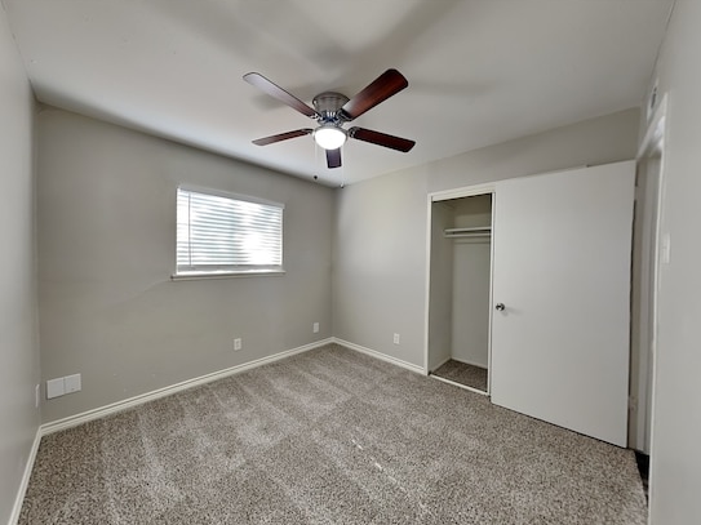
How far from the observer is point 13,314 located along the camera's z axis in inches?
51.1

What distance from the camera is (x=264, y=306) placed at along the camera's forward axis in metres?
3.24

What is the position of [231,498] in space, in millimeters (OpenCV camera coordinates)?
(-643, 1264, 1441)

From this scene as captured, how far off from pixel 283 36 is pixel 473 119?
4.95ft

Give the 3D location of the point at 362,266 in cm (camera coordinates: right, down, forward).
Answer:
(13, 5, 376)

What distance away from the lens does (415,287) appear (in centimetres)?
327

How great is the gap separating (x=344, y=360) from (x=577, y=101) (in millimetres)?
3124

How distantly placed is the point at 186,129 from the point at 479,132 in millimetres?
2417

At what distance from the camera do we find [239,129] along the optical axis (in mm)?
2238

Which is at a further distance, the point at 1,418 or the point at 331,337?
the point at 331,337

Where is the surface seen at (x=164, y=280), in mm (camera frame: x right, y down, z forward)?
(-1700, 165, 2434)

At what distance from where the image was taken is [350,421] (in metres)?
2.21

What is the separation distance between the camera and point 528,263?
246cm

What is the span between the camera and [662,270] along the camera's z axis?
4.62ft

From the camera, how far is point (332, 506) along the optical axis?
1447mm

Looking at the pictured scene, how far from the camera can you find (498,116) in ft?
7.20

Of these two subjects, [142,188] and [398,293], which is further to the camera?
[398,293]

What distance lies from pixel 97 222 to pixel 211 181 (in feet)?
3.33

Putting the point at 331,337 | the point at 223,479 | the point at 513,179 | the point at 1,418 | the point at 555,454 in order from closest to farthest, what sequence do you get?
the point at 1,418 → the point at 223,479 → the point at 555,454 → the point at 513,179 → the point at 331,337

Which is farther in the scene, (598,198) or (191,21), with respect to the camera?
(598,198)

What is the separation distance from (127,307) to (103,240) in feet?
1.87

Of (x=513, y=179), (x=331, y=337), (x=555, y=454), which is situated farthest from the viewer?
(x=331, y=337)

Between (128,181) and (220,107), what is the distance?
1049 millimetres
